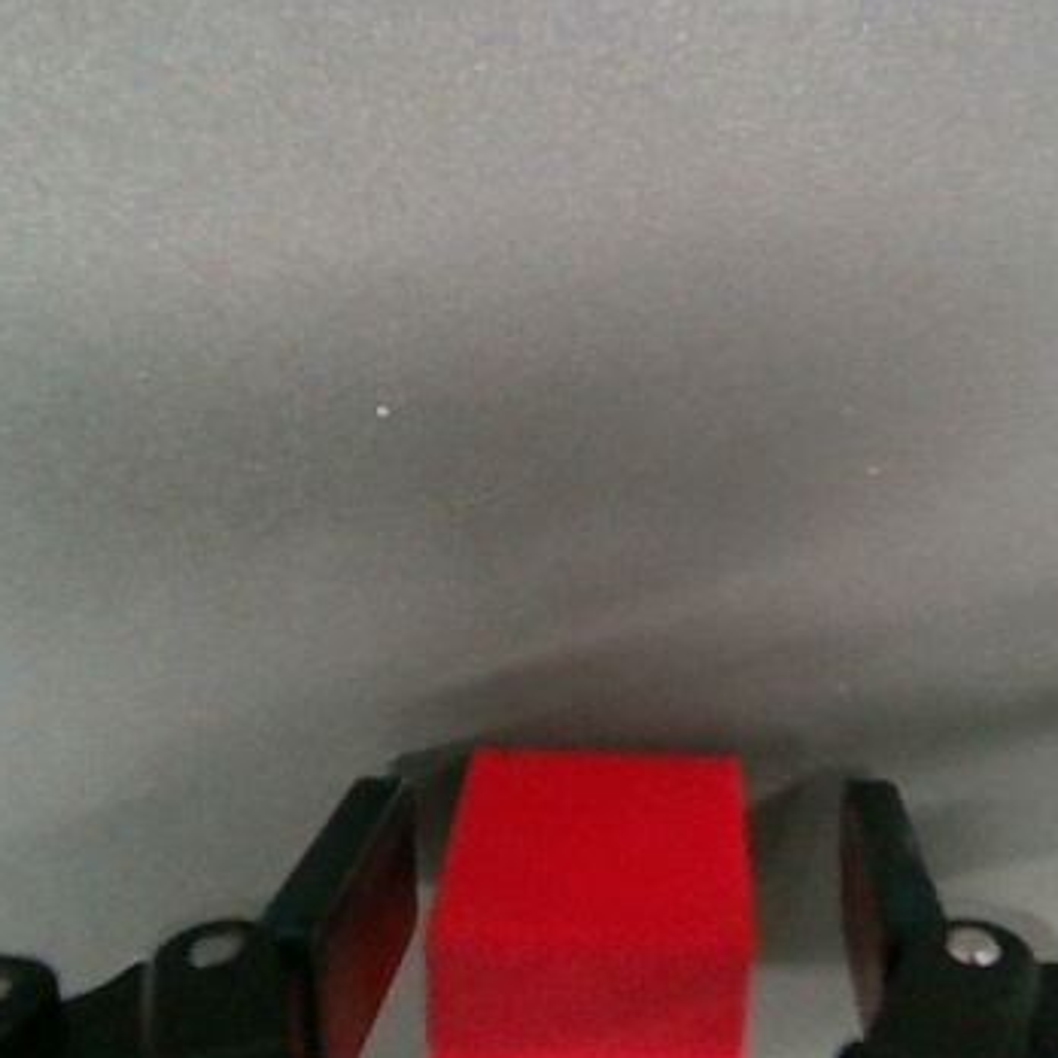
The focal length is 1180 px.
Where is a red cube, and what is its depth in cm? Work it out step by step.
Location: (594, 925)
Endpoints: (427, 956), (752, 956)
Apparent size = 752 - 427 = 325 px
Actual size ≈ 3.4 cm
Distance = focal length * actual size / apparent size = 1180 * 3.4 / 325 = 12.3 cm
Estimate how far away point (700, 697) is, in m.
0.15
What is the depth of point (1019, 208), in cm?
13.5
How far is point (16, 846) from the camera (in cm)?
15.5
